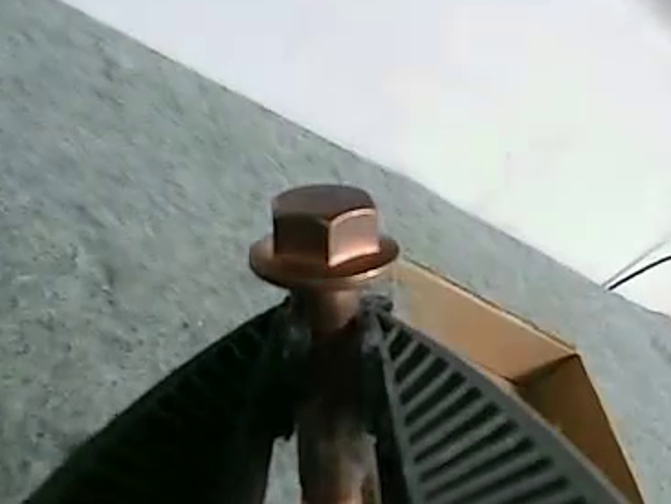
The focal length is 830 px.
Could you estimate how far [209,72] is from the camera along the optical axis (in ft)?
1.628

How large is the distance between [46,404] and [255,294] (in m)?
0.129

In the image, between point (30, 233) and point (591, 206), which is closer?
point (30, 233)

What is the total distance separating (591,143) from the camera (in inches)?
24.40

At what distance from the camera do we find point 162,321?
333mm

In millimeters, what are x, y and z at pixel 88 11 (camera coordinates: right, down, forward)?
(-135, -132, 452)

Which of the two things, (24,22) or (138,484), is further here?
(24,22)

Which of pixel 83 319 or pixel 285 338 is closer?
pixel 285 338

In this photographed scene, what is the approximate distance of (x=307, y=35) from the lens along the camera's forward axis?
495 millimetres

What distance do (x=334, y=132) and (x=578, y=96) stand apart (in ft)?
0.589

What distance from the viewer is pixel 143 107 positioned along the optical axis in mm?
429

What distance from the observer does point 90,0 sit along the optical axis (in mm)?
448

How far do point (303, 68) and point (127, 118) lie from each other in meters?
0.138

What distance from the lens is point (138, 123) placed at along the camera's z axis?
0.415 meters

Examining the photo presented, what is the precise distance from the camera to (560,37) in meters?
0.542

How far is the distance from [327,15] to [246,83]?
65 millimetres

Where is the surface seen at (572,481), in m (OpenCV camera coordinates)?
(0.025, 0.024, 0.087)

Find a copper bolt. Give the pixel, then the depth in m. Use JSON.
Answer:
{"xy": [325, 239], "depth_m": 0.108}
